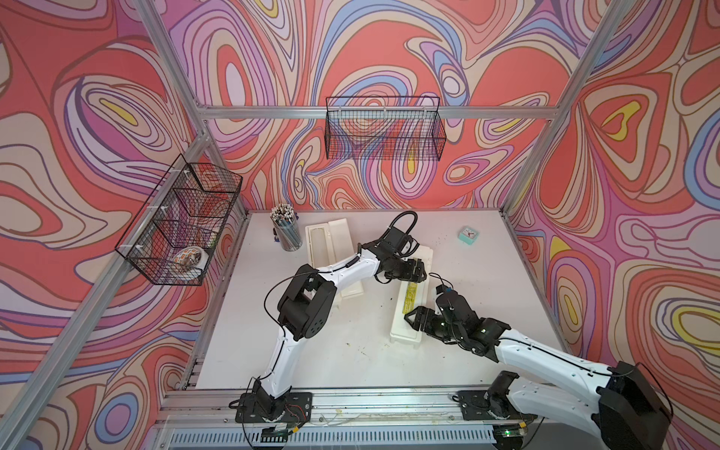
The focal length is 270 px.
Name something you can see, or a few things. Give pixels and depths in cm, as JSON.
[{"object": "cup of pencils", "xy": [284, 217], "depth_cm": 95.5}, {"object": "small teal box", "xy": [468, 235], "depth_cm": 111.2}, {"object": "aluminium rail at front", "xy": [343, 417], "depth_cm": 74.2}, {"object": "patterned bowl in basket", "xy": [190, 261], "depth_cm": 71.9}]
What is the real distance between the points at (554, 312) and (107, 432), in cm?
129.2
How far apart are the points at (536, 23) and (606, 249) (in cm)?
64.6
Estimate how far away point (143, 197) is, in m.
0.68
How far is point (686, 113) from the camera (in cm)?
56.3
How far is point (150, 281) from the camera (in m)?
0.68
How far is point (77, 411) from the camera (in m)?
0.54
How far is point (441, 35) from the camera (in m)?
0.78
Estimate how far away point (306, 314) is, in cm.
53.7
